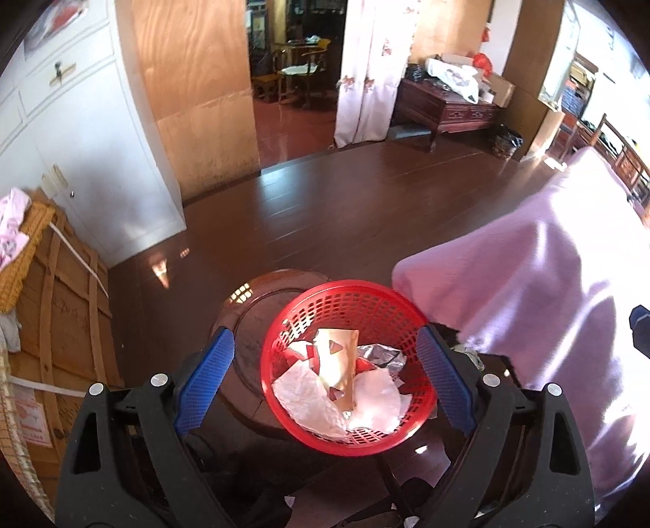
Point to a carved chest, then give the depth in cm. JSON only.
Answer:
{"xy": [447, 110], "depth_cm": 125.6}

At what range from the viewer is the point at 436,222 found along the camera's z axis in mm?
1181

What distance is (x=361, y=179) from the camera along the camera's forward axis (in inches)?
53.20

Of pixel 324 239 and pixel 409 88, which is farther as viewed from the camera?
pixel 409 88

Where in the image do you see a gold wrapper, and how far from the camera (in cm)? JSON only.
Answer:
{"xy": [339, 366], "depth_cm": 30.1}

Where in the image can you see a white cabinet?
(81, 122)

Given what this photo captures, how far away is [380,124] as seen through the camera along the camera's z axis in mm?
1629

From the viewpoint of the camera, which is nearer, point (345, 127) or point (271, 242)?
point (271, 242)

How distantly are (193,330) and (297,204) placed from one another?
2.477 feet

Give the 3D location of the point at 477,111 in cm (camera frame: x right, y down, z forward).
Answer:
(113.9, -111.5, 138.0)

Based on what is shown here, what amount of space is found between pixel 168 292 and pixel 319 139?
1.538 meters

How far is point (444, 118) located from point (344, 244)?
1.121m

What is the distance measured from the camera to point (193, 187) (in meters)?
1.268

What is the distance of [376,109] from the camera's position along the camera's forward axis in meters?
1.508

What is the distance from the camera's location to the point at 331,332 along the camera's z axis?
0.326m

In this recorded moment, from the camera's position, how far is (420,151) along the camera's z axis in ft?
5.109

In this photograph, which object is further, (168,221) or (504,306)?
(168,221)

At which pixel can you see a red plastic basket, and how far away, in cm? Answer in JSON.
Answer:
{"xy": [284, 325], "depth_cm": 27.8}

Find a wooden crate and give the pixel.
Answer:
[61, 309]

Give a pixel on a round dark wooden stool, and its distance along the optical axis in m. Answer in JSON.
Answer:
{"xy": [244, 333], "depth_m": 0.425}

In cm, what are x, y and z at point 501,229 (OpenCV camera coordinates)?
(13.4, -2.3, 15.6)

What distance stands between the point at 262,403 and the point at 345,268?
706 millimetres

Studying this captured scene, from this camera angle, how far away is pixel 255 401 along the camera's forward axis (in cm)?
36.0
